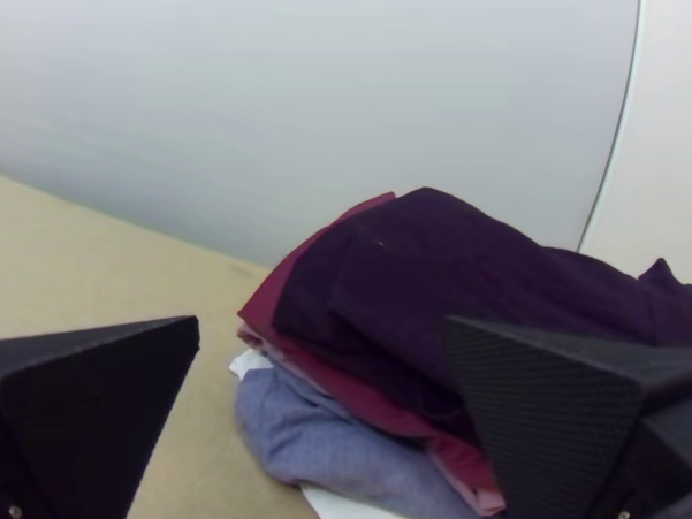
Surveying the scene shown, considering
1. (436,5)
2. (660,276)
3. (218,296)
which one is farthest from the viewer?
(436,5)

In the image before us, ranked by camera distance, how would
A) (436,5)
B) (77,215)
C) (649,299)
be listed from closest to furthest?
(649,299) → (77,215) → (436,5)

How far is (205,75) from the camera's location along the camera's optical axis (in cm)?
52.1

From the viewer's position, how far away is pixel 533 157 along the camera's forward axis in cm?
62.9

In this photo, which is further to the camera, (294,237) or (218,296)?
(294,237)

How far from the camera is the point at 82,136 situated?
0.521m

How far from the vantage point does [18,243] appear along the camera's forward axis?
0.338 metres

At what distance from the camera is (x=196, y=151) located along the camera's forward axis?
0.557m

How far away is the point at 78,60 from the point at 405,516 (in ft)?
2.373

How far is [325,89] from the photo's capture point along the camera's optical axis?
0.552 metres

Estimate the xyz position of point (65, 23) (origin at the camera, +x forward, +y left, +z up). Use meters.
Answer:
(0.450, 0.472, 0.390)

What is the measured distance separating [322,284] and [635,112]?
75.3cm

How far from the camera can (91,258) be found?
0.386 metres

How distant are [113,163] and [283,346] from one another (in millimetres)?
483

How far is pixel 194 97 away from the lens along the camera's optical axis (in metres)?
0.530

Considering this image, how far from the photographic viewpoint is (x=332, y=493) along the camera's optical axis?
8.18 inches

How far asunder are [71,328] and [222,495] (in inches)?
7.51

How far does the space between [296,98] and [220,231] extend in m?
0.238

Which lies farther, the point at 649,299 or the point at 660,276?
the point at 660,276

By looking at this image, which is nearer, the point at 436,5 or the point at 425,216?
the point at 425,216

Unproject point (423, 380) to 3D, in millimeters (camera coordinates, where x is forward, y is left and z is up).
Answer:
(178, -36, -57)

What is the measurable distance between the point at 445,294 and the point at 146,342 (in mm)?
157

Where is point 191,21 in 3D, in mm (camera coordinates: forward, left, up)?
(489, 233, 360)
